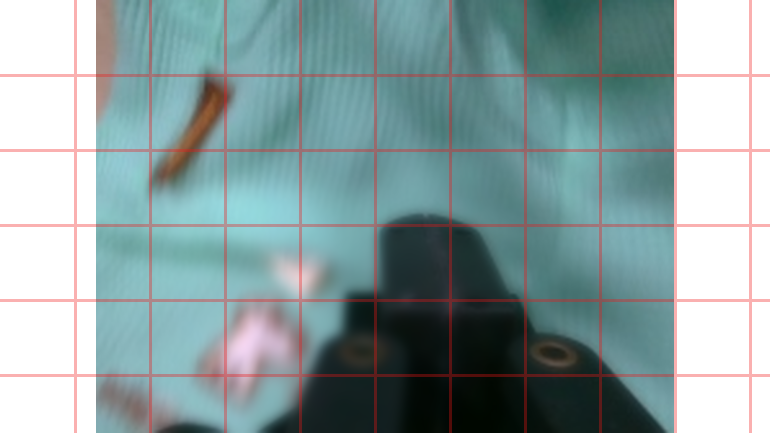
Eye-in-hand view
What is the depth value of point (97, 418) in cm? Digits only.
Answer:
12.7
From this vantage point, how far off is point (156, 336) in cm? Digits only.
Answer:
13.6
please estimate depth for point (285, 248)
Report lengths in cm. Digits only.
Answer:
14.6
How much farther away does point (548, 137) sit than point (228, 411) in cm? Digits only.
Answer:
2.4
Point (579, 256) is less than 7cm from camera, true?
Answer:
No
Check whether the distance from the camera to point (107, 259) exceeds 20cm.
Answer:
No
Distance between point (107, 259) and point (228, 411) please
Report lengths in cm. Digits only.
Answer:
5.4
